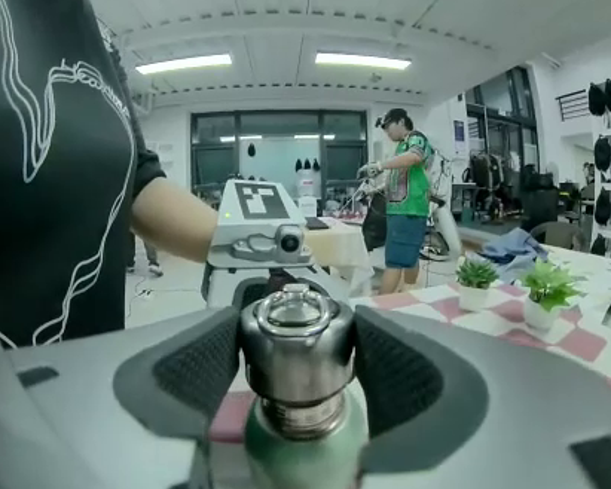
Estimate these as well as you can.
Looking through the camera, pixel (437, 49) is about 1990 mm away.
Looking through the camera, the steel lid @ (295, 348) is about 82 mm away.
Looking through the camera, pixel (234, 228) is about 190 mm away.
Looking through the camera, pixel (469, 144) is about 4083 mm away.
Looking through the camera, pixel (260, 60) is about 2411 mm away.
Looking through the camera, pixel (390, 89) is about 3450 mm away.
